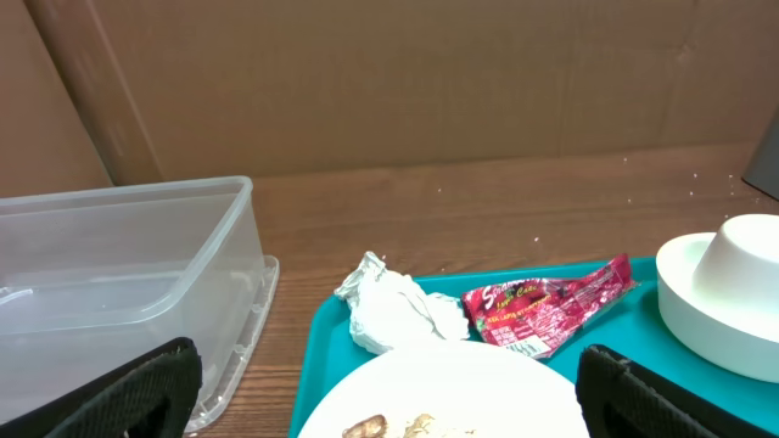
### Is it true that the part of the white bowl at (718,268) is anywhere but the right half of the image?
no

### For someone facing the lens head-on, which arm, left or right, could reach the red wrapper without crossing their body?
left

